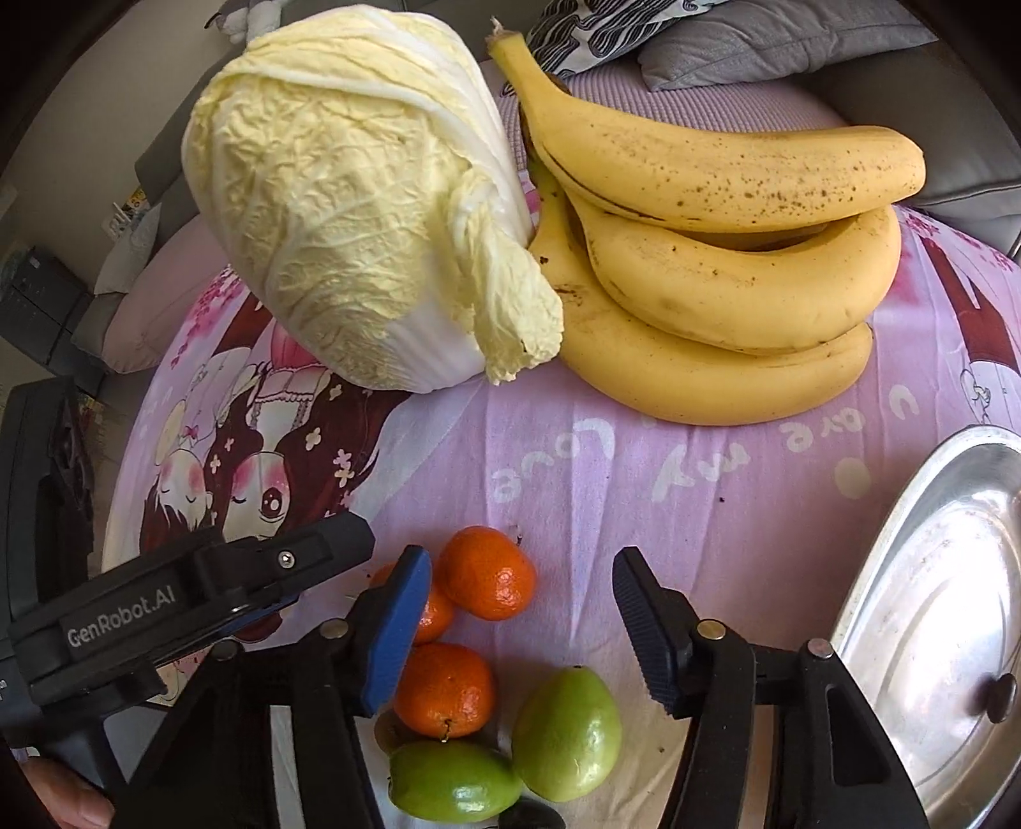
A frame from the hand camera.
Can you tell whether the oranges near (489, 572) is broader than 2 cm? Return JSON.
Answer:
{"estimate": true}
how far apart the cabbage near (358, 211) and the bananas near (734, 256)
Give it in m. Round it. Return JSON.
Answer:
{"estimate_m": 0.11}
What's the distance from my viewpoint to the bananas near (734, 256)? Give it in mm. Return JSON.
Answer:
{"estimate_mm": 104}
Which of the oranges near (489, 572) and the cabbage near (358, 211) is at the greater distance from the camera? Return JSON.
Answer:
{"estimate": "oranges"}
